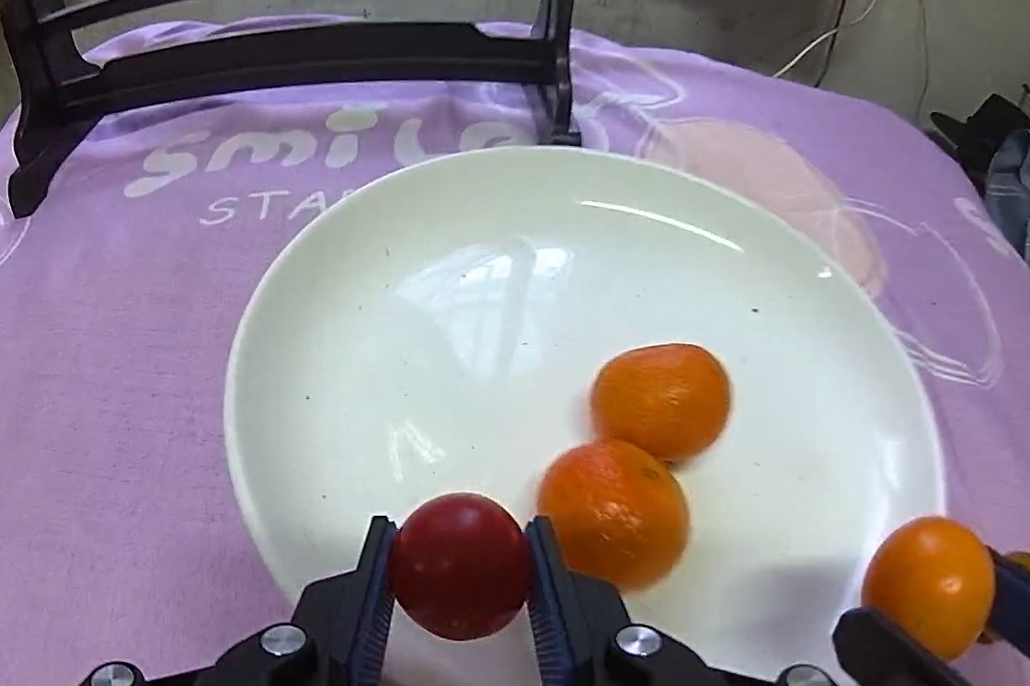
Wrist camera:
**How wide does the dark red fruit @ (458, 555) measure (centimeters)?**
3.0

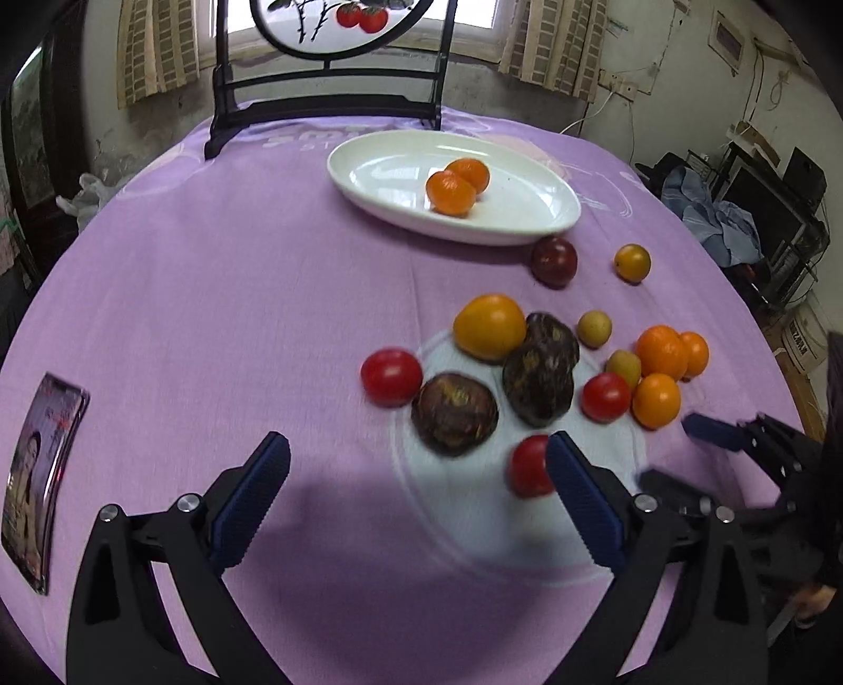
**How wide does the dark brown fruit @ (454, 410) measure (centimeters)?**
4.0

